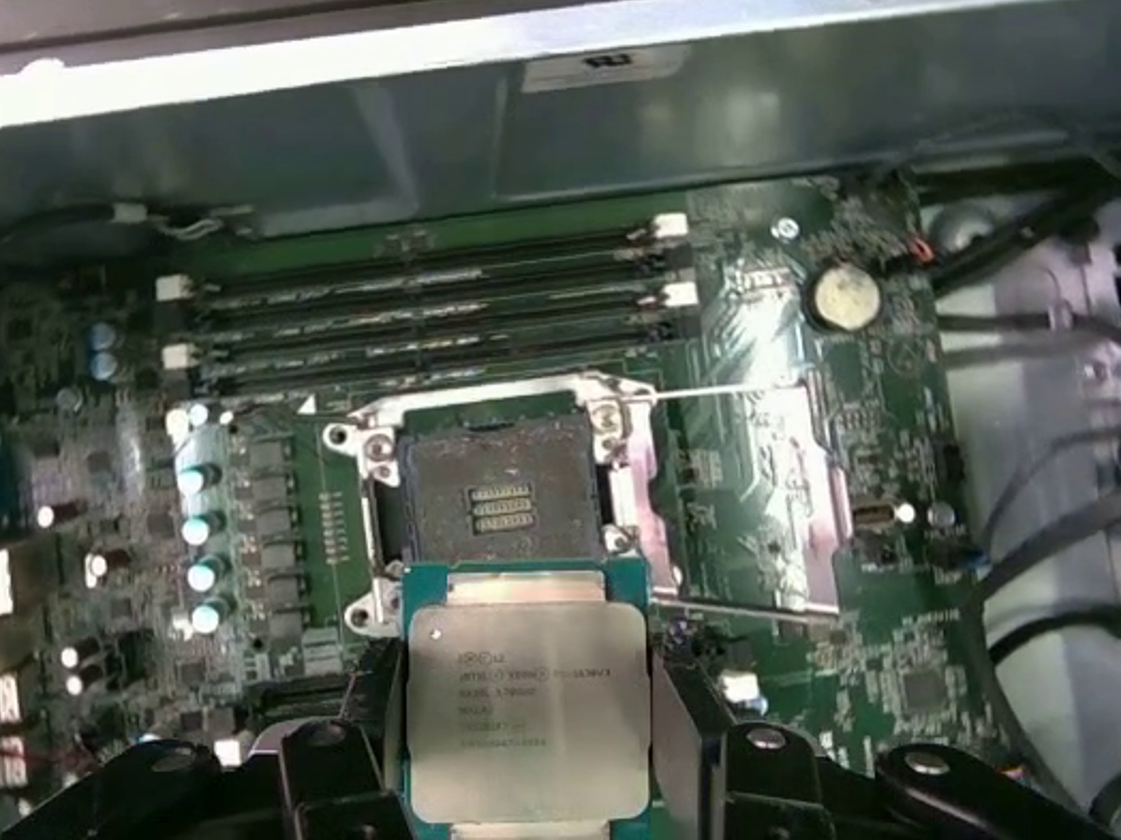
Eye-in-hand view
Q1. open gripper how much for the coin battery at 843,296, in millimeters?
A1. around 22 millimeters

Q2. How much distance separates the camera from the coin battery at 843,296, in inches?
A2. around 10.2 inches

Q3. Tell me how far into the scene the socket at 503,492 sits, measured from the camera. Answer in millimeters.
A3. around 258 millimeters

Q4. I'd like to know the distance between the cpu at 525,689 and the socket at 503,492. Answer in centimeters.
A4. around 10.9 centimeters

